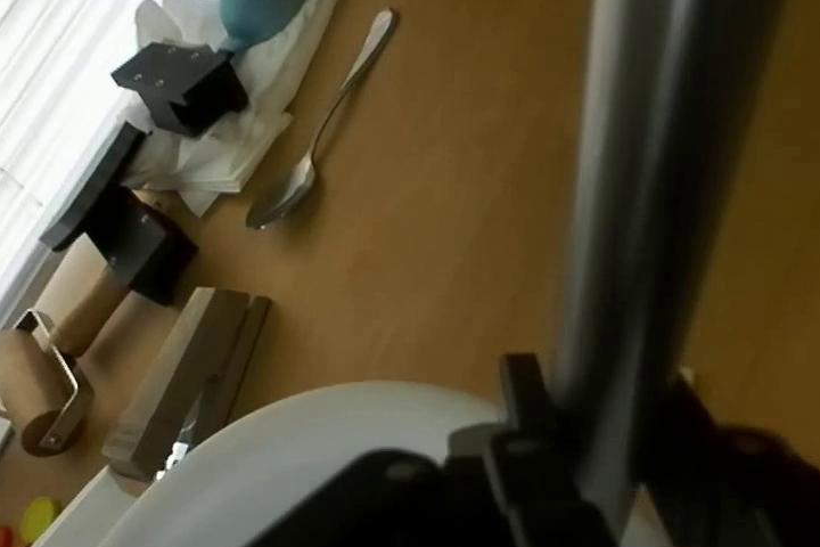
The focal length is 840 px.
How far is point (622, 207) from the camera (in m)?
0.107
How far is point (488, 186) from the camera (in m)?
0.505
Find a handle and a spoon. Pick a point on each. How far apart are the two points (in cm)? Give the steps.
Handle: pixel (74, 335), depth: about 64.1 cm
Spoon: pixel (271, 206), depth: about 59.2 cm
Difference across the image: about 18.6 cm
Depth difference = 64.1 - 59.2 = 4.9 cm
Straight-line distance = sqrt(difference across the image^2 + depth difference^2) = sqrt(18.6^2 + 4.9^2) = 19.2 cm
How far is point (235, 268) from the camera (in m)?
0.603
